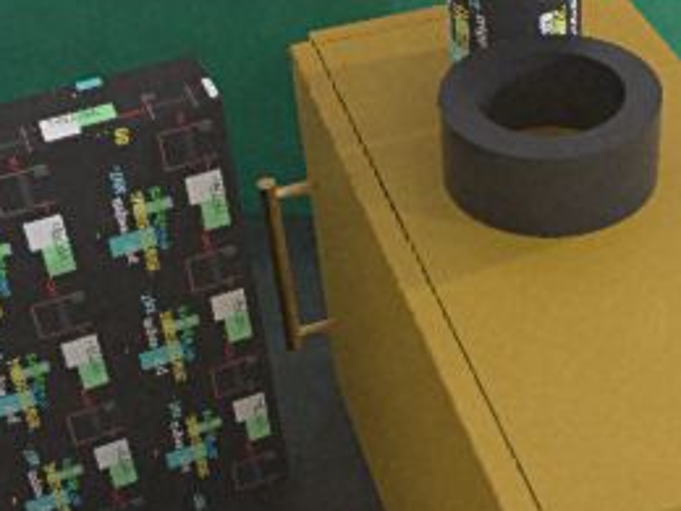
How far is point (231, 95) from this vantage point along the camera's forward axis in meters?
1.101

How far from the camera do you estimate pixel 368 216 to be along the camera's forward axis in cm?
69.6

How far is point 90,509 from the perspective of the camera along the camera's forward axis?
0.898 meters

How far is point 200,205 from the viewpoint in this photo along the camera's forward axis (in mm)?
787

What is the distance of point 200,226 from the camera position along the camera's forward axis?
2.611 ft

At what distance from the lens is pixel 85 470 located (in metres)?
0.876

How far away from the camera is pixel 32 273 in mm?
776

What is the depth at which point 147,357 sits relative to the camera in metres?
0.840
